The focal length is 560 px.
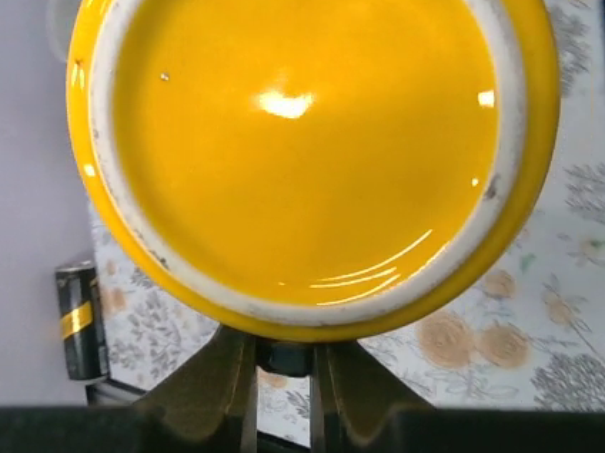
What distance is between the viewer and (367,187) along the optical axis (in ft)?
0.297

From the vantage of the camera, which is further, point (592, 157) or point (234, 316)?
point (592, 157)

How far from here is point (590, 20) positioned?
0.295m

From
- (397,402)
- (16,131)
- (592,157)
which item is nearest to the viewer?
(397,402)

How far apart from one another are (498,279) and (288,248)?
281mm

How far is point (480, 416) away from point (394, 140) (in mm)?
60

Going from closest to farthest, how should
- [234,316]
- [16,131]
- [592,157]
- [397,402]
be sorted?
[397,402], [234,316], [592,157], [16,131]

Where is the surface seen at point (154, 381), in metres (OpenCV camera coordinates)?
(-0.167, 0.175, 0.629)

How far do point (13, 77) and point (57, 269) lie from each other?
9.34 inches

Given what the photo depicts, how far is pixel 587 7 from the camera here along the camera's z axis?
0.294 meters

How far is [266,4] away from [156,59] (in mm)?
20

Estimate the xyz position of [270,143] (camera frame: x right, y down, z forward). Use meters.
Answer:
(-0.005, -0.013, 0.090)

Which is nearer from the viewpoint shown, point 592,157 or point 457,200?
point 457,200

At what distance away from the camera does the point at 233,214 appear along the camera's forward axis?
0.095 m

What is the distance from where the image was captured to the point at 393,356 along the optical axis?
407 millimetres

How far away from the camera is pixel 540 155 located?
0.087 metres

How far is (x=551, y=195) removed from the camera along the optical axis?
319mm

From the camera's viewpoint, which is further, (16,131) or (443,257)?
(16,131)

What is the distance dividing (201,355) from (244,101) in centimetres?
4.5

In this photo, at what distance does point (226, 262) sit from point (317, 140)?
2.7cm

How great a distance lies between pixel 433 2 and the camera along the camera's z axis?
0.081 meters

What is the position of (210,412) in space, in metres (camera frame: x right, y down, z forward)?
(-0.012, 0.025, 0.073)

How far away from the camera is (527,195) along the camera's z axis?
8.9 cm
